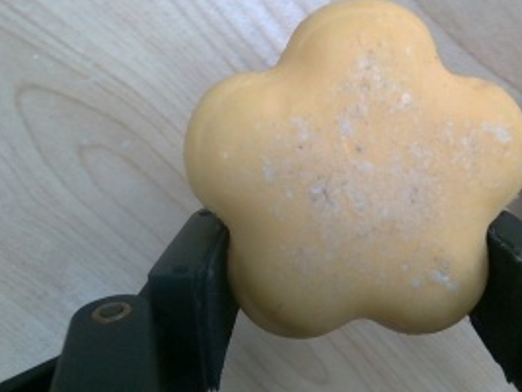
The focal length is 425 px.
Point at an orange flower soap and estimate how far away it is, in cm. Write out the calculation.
Pixel: (359, 163)
Edge pixels: (231, 281), (494, 86)
Apparent size = sqrt((494 - 231)^2 + (281 - 86)^2) = 327 px
Actual size ≈ 5.9 cm
Depth = focal length * actual size / apparent size = 425 * 5.9 / 327 = 7.7 cm
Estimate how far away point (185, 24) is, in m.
0.120
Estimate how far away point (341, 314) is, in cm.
7.6
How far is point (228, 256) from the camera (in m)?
0.080
